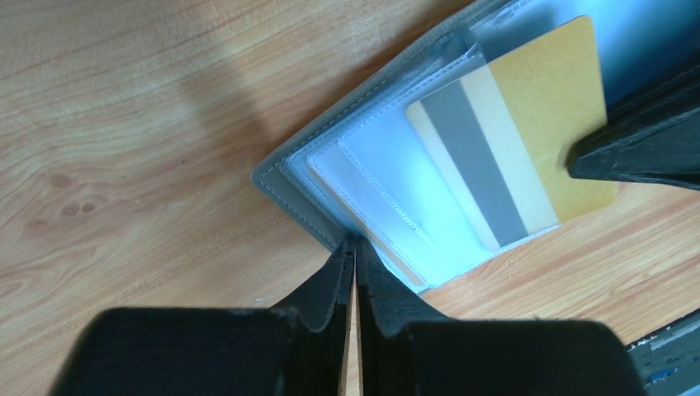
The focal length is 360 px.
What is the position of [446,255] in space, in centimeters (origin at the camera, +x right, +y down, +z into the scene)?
(4.0, 2.4, 15.7)

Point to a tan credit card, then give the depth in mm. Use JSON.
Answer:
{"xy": [536, 124], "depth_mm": 116}

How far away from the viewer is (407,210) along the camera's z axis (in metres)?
0.139

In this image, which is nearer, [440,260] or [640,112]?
[640,112]

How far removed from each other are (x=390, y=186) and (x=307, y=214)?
3.3cm

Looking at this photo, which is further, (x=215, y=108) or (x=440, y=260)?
(x=440, y=260)

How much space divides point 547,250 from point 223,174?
0.168 m

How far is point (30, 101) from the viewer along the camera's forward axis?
0.332 ft

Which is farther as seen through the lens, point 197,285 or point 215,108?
point 197,285

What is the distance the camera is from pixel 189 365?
3.0 cm

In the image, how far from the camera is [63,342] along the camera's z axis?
0.142 meters

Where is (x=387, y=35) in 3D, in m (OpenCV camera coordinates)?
(0.010, -0.055, 0.118)

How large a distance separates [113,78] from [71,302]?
89 mm

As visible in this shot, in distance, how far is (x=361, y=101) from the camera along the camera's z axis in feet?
0.394

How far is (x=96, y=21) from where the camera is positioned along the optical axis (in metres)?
0.096

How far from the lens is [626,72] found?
123mm

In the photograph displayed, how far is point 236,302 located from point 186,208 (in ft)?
0.163

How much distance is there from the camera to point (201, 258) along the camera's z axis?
0.140 metres
